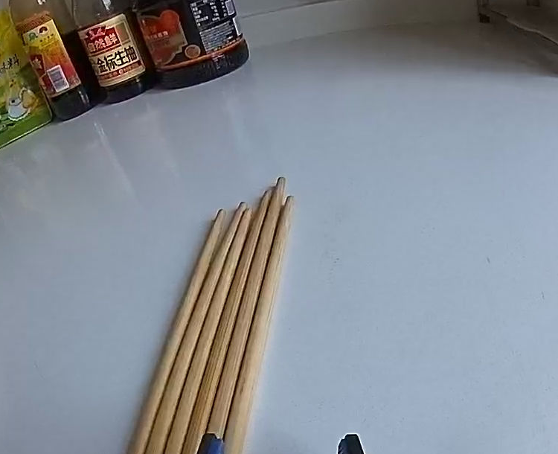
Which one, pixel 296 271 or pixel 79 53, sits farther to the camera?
pixel 79 53

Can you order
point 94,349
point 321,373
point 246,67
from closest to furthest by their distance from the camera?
point 321,373
point 94,349
point 246,67

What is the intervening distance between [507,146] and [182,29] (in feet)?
1.038

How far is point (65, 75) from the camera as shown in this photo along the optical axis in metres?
0.467

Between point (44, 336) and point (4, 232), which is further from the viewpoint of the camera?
point (4, 232)

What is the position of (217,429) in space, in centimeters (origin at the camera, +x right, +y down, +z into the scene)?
(-2.1, 6.6, 14.0)

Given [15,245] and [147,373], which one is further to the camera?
[15,245]

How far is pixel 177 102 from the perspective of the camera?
1.391ft

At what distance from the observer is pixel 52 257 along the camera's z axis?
0.263m

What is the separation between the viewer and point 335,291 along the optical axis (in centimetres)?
18.5

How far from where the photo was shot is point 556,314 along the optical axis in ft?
0.496

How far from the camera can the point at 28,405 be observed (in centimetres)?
17.3

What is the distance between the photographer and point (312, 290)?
0.188 meters

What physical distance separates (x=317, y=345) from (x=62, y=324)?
13.2 centimetres

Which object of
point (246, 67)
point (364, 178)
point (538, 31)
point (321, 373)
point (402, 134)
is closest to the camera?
point (321, 373)

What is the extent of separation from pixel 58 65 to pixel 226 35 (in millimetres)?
191

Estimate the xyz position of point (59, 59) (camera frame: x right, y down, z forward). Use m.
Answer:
(-0.240, -0.203, 0.454)

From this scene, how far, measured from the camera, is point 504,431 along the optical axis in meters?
0.121

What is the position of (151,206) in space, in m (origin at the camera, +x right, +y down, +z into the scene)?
(-0.078, -0.015, 0.275)

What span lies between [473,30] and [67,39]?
44.5 centimetres

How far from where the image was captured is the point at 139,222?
0.264 metres

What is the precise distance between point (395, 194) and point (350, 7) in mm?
365

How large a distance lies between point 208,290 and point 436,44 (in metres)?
0.367
